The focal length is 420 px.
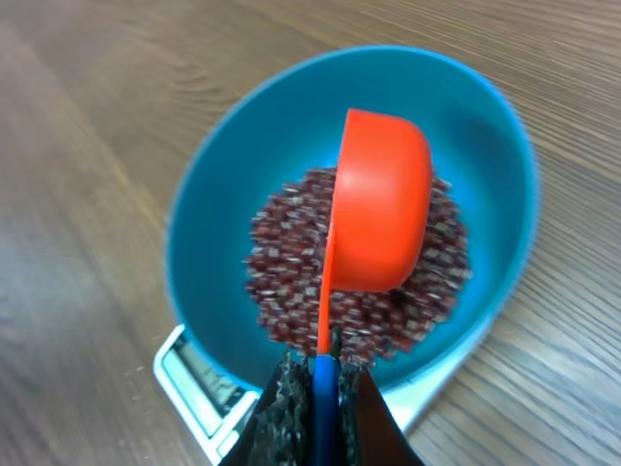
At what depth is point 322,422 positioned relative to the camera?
7.7 cm

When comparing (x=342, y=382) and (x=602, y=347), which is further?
(x=602, y=347)

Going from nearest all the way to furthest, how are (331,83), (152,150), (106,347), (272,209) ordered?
(331,83) < (272,209) < (106,347) < (152,150)

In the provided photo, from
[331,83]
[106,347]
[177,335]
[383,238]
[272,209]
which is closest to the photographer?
[383,238]

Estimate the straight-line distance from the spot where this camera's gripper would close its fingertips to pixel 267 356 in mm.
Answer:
111

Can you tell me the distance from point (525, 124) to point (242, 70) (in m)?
0.268

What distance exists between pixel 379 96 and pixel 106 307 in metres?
0.277

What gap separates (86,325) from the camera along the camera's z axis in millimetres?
355

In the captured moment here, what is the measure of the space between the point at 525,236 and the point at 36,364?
38.6 centimetres

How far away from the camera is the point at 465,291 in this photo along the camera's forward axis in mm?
200

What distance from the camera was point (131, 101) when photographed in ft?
1.528

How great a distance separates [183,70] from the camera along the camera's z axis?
17.80 inches

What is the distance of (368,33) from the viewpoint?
36.6 centimetres

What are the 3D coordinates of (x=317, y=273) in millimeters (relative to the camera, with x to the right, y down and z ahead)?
(4, 21, 219)

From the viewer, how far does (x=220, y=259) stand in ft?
0.767

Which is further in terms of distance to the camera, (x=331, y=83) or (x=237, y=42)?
(x=237, y=42)

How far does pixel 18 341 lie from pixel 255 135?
0.302 m

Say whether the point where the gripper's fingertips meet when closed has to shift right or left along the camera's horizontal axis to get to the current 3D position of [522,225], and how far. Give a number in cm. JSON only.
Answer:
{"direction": "right", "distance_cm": 7.0}

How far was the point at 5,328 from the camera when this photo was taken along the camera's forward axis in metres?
0.393

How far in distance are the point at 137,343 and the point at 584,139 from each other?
0.342 m

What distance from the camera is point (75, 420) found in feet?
1.048

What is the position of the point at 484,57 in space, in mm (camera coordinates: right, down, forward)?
(131, -132, 307)

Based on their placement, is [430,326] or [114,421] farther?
[114,421]

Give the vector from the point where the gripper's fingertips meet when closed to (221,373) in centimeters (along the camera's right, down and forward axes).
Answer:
(-4.0, 2.0, 7.1)

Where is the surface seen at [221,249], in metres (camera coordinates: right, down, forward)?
(-0.049, 0.009, 0.237)

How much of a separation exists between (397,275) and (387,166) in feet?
0.126

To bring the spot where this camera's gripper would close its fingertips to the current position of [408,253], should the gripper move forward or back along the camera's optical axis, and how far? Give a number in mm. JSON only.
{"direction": "forward", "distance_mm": 47}
